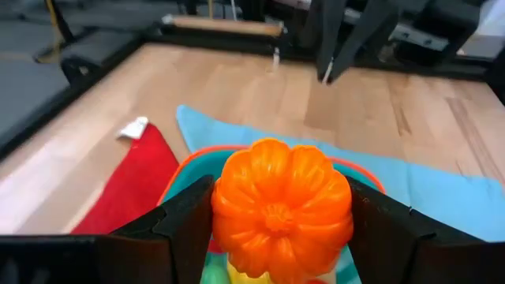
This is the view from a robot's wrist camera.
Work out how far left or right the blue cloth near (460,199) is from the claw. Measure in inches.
right: 9.1 inches
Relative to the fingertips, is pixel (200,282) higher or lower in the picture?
lower
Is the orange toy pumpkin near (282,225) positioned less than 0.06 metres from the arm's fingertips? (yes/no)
yes
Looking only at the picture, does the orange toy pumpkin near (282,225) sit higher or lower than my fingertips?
lower
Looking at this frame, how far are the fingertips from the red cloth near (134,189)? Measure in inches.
9.8 inches
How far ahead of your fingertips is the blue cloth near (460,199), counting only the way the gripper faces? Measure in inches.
6.4 inches
